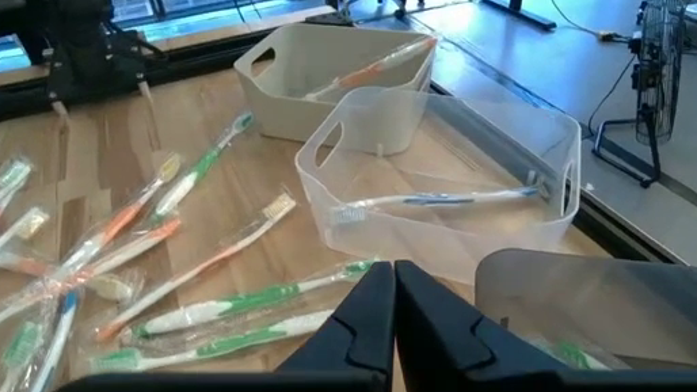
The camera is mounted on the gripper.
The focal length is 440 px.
Give me the depth of the surface at (x=570, y=41). roughly 2701 mm
If I'm looking through this camera, how far away is the surface at (x=237, y=99)? roughly 577 mm
which one is more distant the surface at (x=171, y=136) or the surface at (x=540, y=60) the surface at (x=540, y=60)
What is the direct line distance between the surface at (x=128, y=239) and the surface at (x=171, y=136)? roughly 173 mm
What's the camera depth reading for the surface at (x=534, y=90)? roughly 2285 mm
What's the distance to the surface at (x=128, y=239) from the camera position? roughly 384 mm
Please report the distance between the lens and the surface at (x=263, y=208). roughly 409 mm
